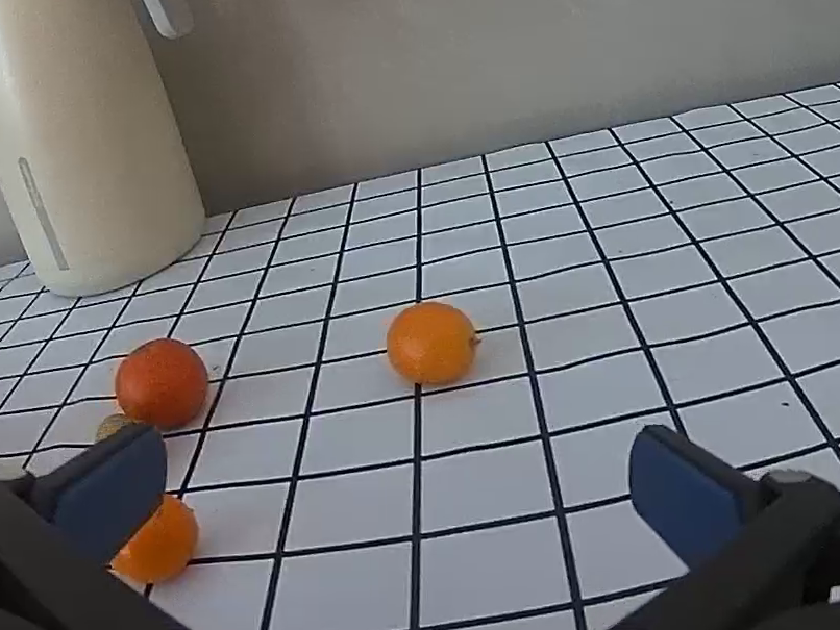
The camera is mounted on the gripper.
If the small orange fruit at pixel <428, 343> were moved halfway toward the large orange at pixel <162, 545>, would it then be left of the large orange at pixel <162, 545> in the camera's view?
no
After a left-right flip of the image, is the small orange fruit at pixel <428, 343> to the right or left of the large orange at pixel <162, 545>?
left
